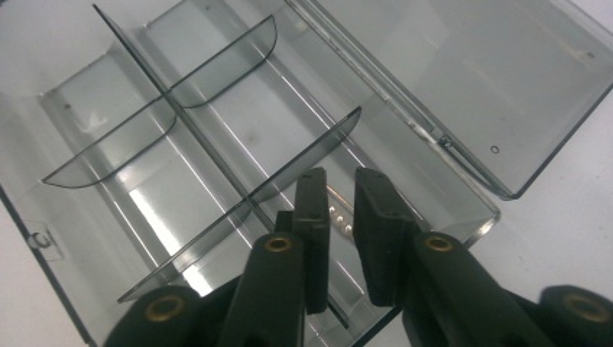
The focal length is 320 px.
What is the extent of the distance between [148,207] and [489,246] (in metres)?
0.16

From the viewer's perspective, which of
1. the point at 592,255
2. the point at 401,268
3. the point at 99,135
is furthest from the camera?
the point at 99,135

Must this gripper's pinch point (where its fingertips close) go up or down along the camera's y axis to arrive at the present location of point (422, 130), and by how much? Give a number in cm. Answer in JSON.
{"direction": "up", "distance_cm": 2.1}

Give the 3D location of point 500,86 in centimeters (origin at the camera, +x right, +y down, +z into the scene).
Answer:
(9.7, -4.3, 15.5)

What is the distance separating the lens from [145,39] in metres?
0.17

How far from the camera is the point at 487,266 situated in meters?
0.14

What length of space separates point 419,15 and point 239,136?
115 mm

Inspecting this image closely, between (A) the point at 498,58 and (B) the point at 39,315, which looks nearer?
(B) the point at 39,315

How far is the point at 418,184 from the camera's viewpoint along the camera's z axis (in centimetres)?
14.6

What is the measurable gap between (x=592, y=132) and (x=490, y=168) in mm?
53

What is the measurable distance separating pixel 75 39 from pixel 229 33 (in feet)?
0.28

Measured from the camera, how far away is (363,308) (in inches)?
5.24

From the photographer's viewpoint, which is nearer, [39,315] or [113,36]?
[39,315]

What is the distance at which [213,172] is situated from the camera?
0.15 meters

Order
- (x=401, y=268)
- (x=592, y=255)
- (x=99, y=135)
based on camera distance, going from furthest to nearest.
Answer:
(x=99, y=135) > (x=592, y=255) > (x=401, y=268)

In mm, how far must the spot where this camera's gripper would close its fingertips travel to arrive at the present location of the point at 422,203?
55

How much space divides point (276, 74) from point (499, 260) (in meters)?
0.14

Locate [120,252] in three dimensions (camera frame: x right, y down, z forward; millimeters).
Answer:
(-85, 36, 143)

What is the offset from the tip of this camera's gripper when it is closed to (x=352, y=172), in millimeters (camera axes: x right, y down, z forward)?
(13, -7, 35)

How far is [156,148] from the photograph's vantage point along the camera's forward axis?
0.15 metres

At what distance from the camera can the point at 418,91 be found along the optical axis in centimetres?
15.6

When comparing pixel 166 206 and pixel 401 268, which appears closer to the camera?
pixel 401 268

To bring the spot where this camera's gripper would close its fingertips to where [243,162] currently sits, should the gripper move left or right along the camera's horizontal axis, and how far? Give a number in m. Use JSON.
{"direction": "left", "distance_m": 0.039}

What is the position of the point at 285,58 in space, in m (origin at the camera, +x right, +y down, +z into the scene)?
(-0.011, -0.059, 0.162)

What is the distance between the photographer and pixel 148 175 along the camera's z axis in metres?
0.15

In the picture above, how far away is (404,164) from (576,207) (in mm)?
79

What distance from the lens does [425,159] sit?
14.9cm
